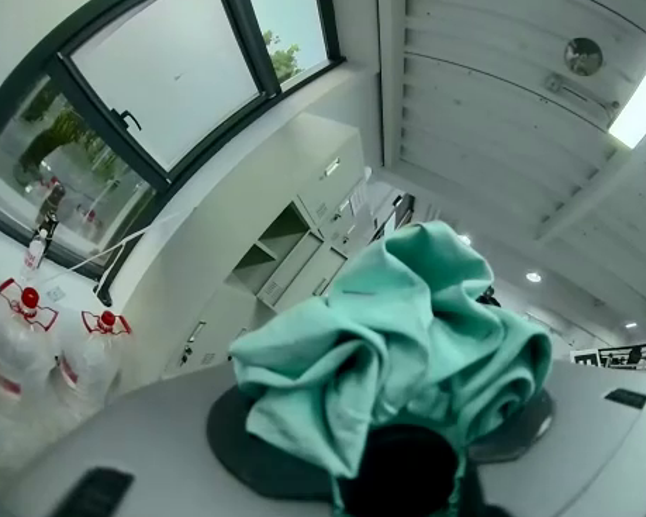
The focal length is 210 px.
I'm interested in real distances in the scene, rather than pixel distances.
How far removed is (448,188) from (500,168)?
652 millimetres

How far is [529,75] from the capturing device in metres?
0.657

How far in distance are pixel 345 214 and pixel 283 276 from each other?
53.7 centimetres

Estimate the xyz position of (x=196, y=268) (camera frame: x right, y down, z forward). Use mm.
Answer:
(-513, 45, 840)

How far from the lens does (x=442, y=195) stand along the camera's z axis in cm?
201.7

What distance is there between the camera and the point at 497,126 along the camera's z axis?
1135mm

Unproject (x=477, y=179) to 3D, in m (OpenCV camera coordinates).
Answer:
(1.565, -0.813, 1.715)

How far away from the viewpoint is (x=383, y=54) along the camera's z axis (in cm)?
114.9

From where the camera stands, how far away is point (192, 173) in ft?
3.616

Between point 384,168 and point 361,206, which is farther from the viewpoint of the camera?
point 384,168

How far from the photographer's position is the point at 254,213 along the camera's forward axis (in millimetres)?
863

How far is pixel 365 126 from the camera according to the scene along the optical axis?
1652 mm

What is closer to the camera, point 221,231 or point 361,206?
point 221,231

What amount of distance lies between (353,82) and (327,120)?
60.1 centimetres

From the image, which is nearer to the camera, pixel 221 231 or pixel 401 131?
pixel 221 231

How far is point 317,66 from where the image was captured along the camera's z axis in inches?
49.44

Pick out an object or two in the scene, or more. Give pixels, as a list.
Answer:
- crumpled teal cloth [394, 335]

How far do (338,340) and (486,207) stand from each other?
2.541m
